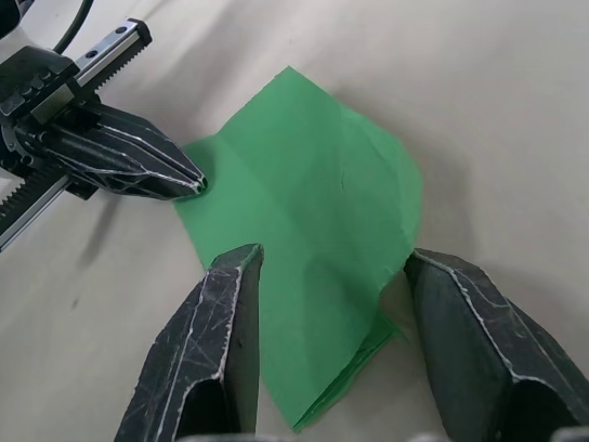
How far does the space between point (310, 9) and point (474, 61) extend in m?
0.085

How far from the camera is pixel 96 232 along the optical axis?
0.669 feet

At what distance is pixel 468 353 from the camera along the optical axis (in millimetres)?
69

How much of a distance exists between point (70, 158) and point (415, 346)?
0.464ft

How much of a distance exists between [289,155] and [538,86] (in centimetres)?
7.3

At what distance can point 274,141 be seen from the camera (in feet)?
0.483

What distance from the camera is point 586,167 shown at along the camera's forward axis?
87mm

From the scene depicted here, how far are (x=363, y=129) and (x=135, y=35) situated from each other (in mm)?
126

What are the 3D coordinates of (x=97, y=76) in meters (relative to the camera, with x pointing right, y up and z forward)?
(-0.084, 0.062, 0.181)

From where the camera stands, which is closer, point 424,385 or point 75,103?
point 424,385

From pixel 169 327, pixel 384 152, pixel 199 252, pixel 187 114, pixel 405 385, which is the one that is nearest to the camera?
pixel 169 327

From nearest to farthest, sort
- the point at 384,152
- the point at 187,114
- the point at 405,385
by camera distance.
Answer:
the point at 405,385, the point at 384,152, the point at 187,114

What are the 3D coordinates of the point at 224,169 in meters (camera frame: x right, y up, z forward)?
(-0.026, 0.019, 0.160)

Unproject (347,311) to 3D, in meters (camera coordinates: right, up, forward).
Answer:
(0.012, -0.021, 0.100)

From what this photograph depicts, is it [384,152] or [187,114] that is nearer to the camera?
[384,152]

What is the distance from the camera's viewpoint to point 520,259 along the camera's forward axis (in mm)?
88

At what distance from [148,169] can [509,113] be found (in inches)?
4.70

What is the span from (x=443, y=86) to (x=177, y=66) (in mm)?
157

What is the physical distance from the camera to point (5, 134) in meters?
0.171

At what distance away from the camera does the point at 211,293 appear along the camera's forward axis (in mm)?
74

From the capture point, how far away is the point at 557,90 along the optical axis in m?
0.096

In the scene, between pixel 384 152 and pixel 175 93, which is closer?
pixel 384 152

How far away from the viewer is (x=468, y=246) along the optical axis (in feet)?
0.308
